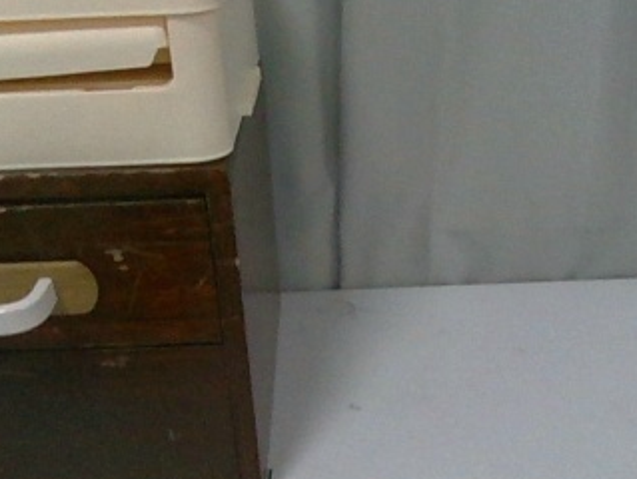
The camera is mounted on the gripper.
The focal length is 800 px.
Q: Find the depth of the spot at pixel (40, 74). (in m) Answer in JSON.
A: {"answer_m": 0.359}
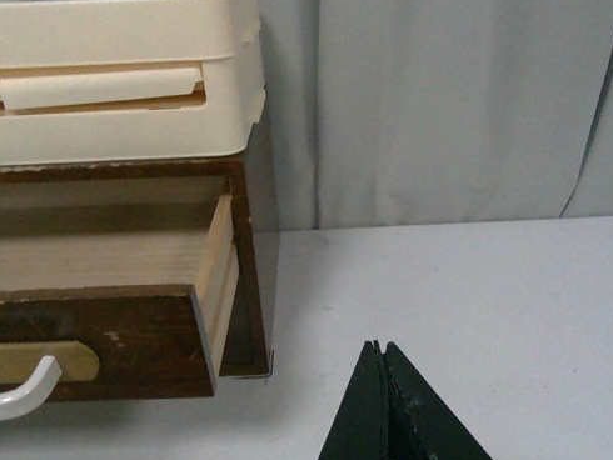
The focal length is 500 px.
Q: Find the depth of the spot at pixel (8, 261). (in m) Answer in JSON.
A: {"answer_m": 0.425}
